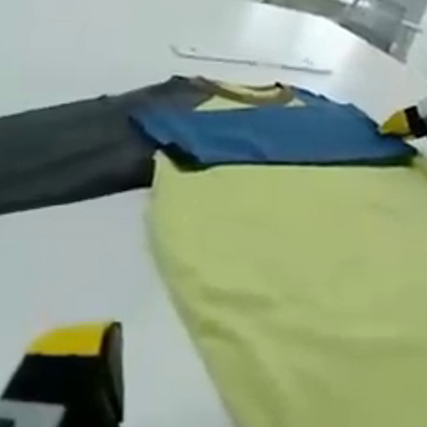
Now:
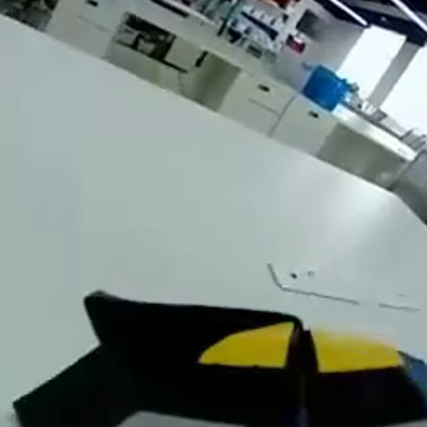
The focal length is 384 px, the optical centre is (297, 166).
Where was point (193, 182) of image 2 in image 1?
[107, 17]
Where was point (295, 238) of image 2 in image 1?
[198, 34]
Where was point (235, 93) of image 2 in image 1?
out of view
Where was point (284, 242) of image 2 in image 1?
[187, 36]
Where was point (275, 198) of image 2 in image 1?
[183, 17]
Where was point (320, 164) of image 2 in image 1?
[235, 0]
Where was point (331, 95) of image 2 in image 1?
out of view
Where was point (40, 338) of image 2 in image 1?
out of view
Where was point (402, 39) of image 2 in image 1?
out of view
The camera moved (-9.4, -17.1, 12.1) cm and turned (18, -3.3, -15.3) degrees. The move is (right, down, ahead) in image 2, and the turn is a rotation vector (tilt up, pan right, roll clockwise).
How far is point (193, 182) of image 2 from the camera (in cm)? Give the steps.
Match in image 1: (107, 17)
Lens distortion: too large to triangulate
Depth ≈ 55.1 cm
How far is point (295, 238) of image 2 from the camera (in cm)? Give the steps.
Match in image 1: (198, 34)
Lens distortion: too large to triangulate
Depth ≈ 57.9 cm
